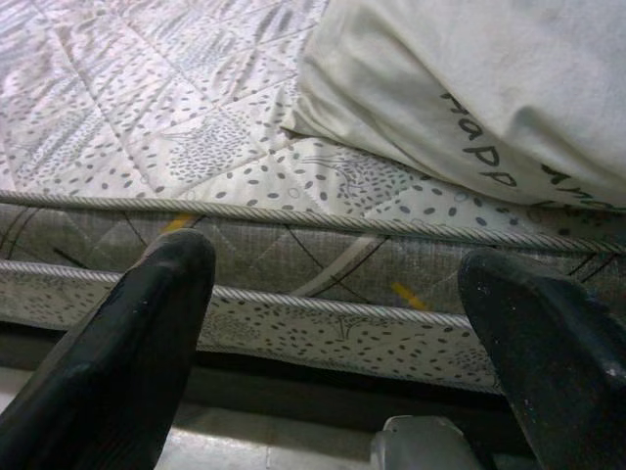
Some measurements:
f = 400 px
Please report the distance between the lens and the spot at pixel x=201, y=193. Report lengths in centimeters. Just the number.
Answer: 33
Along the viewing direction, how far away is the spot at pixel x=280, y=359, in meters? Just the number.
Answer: 0.44
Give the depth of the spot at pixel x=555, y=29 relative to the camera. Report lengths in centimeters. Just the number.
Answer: 19
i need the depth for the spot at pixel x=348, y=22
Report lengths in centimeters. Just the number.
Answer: 29
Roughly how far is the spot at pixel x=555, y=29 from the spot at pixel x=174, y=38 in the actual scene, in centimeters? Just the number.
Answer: 49
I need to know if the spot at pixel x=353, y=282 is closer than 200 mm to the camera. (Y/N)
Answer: N
